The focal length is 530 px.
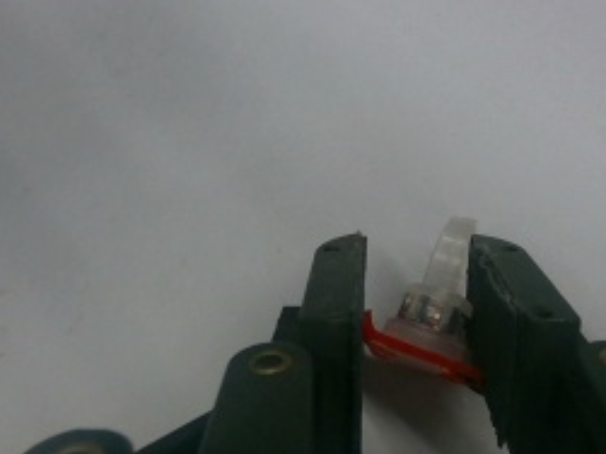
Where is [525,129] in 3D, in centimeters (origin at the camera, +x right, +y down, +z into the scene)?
(5.8, -2.5, 13.1)

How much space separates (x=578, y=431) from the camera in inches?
2.50

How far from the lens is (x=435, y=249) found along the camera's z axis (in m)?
0.096

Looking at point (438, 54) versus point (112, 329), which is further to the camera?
point (438, 54)

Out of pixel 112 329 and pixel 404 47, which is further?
pixel 404 47

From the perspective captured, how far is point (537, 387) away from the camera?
6.9 centimetres

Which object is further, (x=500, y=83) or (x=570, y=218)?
(x=500, y=83)

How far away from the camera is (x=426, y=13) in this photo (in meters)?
0.155

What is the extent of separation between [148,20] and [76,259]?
0.080 m

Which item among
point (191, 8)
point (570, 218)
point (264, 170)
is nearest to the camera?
point (570, 218)

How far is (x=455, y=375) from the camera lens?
0.085m

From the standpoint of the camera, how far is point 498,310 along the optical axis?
2.96 inches

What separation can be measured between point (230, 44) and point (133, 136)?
39 millimetres

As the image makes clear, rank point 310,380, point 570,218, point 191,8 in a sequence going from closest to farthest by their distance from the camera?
point 310,380
point 570,218
point 191,8

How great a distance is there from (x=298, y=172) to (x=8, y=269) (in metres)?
0.074

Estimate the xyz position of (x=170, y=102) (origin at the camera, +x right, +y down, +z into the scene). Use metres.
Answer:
(-0.036, -0.034, 0.153)

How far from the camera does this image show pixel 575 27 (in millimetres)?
144

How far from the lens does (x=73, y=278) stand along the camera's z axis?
132mm

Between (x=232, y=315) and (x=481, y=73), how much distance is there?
92 millimetres

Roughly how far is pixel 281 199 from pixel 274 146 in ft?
0.054

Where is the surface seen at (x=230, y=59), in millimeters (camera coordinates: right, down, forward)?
(-20, -48, 158)

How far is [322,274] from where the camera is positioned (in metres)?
0.084

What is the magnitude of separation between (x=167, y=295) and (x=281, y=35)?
3.30 inches
